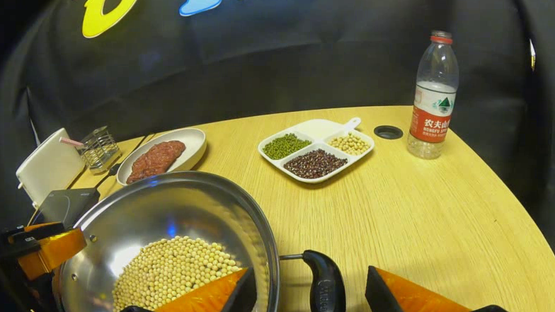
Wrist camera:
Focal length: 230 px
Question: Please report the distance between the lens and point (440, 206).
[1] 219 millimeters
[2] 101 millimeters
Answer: 1

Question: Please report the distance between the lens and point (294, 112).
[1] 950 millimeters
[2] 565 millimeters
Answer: 2

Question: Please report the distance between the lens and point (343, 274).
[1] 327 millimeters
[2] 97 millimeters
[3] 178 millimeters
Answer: 3

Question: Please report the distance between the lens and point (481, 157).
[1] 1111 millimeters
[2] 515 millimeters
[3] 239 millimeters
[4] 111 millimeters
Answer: 2

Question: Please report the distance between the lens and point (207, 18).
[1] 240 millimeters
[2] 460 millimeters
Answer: 2

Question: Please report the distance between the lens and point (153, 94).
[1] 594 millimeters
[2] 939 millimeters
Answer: 1

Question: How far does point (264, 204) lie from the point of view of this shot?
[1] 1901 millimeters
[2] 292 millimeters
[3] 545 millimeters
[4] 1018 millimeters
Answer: 2

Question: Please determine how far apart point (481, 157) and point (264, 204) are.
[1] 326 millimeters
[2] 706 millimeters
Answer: 2

